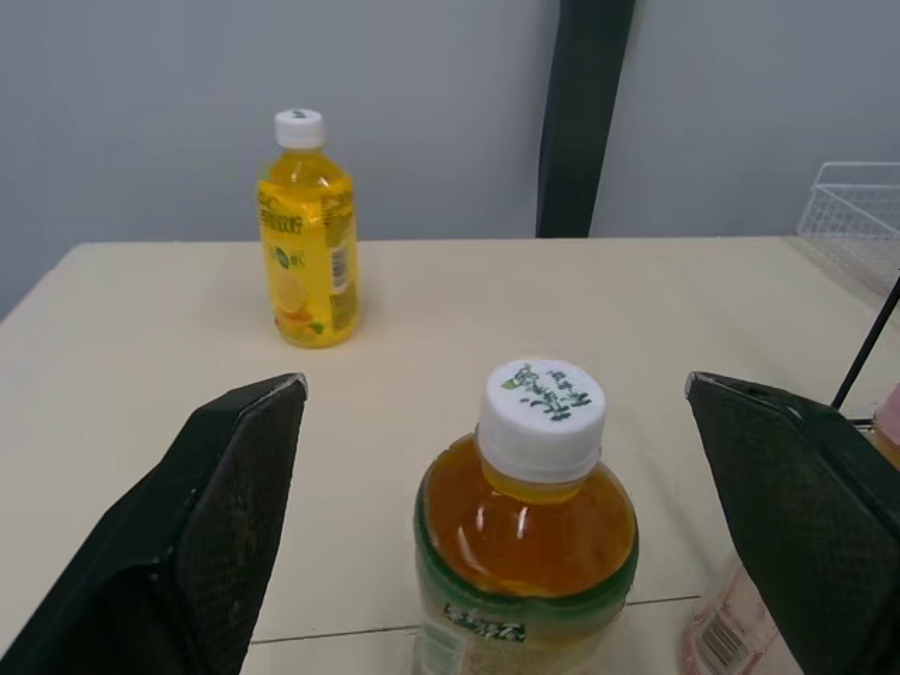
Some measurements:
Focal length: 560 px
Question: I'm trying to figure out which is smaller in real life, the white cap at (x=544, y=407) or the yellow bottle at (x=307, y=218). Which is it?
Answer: The white cap

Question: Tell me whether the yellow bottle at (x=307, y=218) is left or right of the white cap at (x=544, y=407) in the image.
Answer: Left

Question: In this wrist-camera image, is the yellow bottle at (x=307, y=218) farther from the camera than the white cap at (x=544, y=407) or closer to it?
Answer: Farther

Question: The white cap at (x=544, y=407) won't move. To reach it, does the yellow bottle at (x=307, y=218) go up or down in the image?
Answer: Down

